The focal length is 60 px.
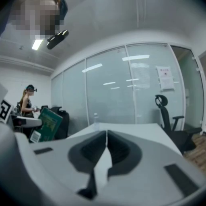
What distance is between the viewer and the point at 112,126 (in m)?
0.84

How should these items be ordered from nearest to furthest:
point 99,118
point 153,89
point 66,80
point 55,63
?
1. point 153,89
2. point 99,118
3. point 66,80
4. point 55,63

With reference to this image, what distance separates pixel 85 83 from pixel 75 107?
0.73 metres

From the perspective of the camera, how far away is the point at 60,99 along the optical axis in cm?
195.7

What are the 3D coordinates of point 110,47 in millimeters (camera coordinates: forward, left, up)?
(1121, -160, 1319)

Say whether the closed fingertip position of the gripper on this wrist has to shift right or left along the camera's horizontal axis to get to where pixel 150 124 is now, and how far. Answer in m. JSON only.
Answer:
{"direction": "right", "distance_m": 0.637}

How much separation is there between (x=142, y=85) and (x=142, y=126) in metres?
0.71

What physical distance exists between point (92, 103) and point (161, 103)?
1294mm

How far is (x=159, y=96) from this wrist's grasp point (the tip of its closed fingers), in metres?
0.89

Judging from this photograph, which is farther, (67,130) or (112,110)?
(112,110)

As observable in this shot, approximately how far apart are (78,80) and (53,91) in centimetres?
165.4

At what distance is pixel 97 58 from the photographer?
51.25 inches

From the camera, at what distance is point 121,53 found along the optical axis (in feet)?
3.46

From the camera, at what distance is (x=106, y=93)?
123.8cm

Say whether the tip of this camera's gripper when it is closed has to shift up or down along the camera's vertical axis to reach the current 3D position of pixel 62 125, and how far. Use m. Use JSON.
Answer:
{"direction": "down", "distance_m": 0.263}

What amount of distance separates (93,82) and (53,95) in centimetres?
211.8

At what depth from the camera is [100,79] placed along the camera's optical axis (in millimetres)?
1280

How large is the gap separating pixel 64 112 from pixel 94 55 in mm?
1518

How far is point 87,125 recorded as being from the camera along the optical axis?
148.6 centimetres

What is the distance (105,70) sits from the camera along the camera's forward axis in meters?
1.23

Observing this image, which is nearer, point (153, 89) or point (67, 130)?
point (67, 130)

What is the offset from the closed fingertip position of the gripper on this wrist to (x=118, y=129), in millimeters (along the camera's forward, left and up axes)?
(605, -194, -284)

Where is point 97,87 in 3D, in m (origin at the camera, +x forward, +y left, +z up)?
(1.321, 0.123, 0.356)

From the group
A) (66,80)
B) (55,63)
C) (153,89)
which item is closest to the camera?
(153,89)

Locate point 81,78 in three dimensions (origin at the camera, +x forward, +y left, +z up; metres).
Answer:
(1.512, 0.583, 0.650)

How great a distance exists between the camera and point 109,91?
1211mm

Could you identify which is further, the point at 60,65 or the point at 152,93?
the point at 60,65
